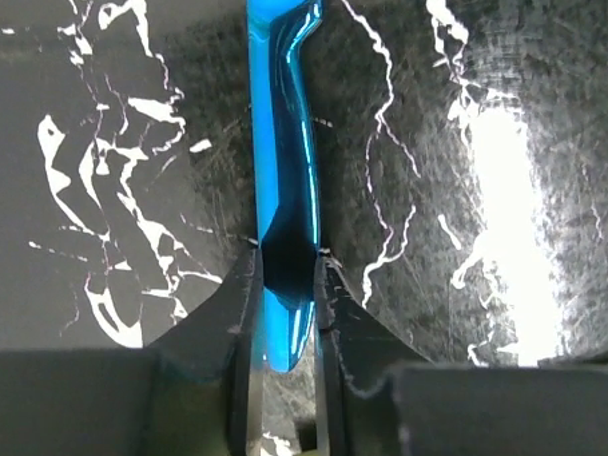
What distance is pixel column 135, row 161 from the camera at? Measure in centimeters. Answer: Looks like 14.9 cm.
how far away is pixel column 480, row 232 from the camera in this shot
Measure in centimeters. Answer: It's roughly 14.8 cm from the lens.
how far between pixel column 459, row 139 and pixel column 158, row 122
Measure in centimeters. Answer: Estimated: 8.3 cm.
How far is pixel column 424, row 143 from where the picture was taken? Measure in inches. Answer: I'd estimate 5.5 in.
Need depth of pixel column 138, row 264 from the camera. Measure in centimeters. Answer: 16.0 cm from the camera.
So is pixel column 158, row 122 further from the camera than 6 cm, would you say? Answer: yes
